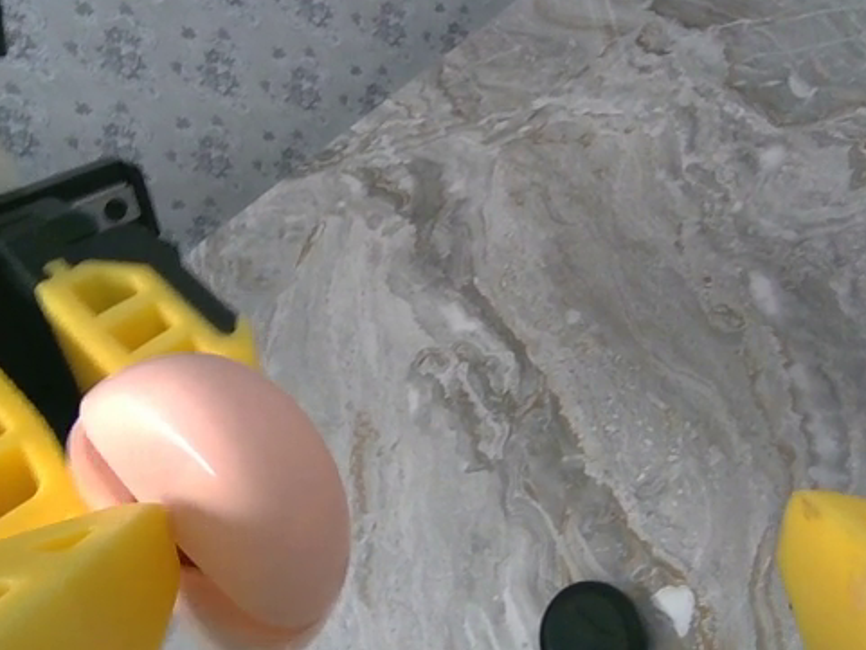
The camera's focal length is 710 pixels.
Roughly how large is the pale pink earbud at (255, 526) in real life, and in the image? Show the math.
Real size ≈ 4.5 cm
Edges: (122, 371), (328, 612)
Size in the image = sqrt((328 - 122)^2 + (612 - 371)^2) = 317 px
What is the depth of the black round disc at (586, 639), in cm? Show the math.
Real size ≈ 4.7 cm
Edges: (541, 639), (647, 639)
Size in the image = 647 - 541 = 106 px
Depth = focal length * real size / size in the image = 710 * 4.7 / 106 = 31.5 cm
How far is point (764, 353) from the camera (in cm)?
38.2
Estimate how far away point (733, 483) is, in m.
0.345
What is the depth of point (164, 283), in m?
0.144
